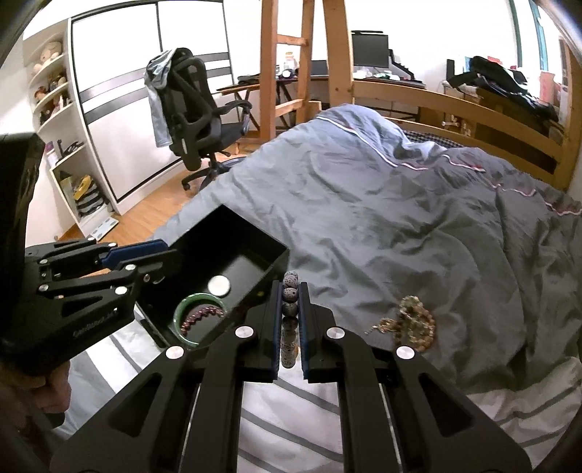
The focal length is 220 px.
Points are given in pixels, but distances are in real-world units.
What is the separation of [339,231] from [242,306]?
19.7 cm

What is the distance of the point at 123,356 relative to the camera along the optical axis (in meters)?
0.18

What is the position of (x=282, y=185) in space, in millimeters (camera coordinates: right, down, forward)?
(-17, -94, 412)

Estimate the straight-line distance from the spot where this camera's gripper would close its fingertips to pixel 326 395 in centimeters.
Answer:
14.8

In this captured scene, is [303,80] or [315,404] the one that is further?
[303,80]

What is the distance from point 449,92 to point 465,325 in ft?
5.95

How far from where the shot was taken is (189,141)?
1.24 m

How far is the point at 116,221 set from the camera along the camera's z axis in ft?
4.78

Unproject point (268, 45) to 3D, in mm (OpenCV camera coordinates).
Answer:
(-69, -564, 487)

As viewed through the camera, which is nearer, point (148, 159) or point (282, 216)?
point (282, 216)

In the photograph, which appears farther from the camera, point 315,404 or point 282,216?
point 282,216

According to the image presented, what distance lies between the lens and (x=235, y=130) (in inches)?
55.92

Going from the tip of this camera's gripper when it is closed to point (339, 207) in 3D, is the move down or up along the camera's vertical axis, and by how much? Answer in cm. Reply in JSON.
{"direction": "up", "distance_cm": 8.4}

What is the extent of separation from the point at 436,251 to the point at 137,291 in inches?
14.27

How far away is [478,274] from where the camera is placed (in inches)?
8.82

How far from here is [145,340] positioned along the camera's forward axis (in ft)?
0.70

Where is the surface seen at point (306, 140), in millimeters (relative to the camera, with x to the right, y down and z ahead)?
(35, -211, 473)

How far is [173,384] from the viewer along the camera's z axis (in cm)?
4.7

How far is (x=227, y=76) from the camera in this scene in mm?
2083

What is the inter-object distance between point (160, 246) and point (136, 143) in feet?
6.62

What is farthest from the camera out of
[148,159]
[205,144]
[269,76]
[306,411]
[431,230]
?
[148,159]

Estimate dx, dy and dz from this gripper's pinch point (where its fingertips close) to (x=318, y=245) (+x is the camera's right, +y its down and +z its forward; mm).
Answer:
(37, -23, 184)

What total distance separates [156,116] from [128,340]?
1.33 m

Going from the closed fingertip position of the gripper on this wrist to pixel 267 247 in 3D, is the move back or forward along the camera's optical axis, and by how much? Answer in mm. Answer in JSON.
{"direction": "forward", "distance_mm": 155}

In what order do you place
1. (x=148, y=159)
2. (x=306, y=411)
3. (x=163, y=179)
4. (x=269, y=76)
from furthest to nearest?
(x=163, y=179), (x=148, y=159), (x=269, y=76), (x=306, y=411)

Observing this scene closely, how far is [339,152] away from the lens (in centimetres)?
47.5

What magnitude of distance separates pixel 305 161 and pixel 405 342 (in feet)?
1.22
